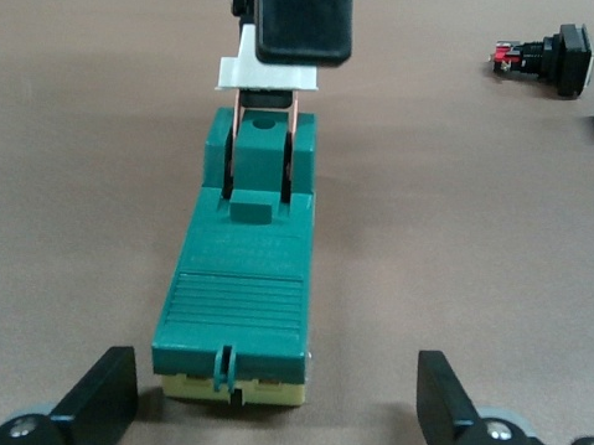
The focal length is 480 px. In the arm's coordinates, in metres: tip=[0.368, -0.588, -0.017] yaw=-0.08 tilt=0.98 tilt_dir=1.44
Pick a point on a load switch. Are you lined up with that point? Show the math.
Load switch: pixel (239, 290)
Going straight down, the gripper lands at: (277, 377)
Offset right in the image ~ -0.013 m
Offset up in the image ~ 0.007 m
Image right, in the arm's axes = (cos(yaw), sin(yaw)) = (cos(-0.08), sin(-0.08)) = (0.997, -0.080)
Image up, in the arm's axes = (-sin(yaw), cos(yaw)) = (0.080, 0.997)
Move = offset right * image right + offset up * image up = -0.013 * (0.997, -0.080) + 0.007 * (0.080, 0.997) = (-0.012, 0.008) m
Goal = tip + move = (0.368, -0.588) + (-0.012, 0.008) = (0.356, -0.580) m
Length of the move = sqrt((-0.012)**2 + 0.008**2) = 0.014 m
Lined up (within 0.02 m)? 0.014 < 0.02, so yes
